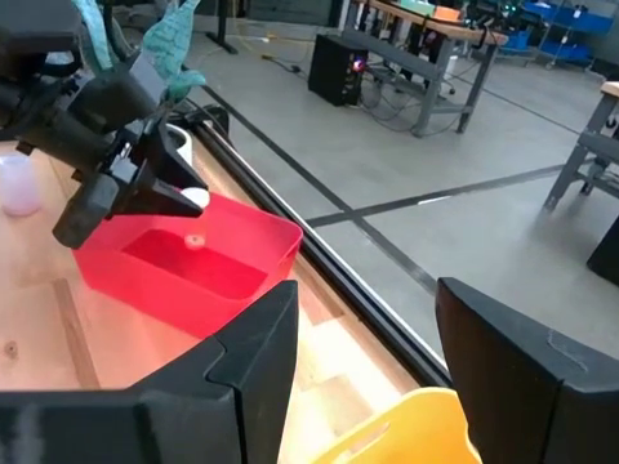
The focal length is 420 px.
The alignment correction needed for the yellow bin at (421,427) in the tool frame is 4.5 cm right and 16.7 cm down.
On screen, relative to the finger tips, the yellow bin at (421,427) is lower.
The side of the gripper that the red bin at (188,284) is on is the left.
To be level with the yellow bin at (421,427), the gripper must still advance 12.2 cm.
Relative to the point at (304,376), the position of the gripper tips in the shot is higher.
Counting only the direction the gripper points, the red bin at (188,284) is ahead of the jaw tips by 19.3 cm.
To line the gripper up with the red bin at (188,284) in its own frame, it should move 12.5 cm left and 9.7 cm down.
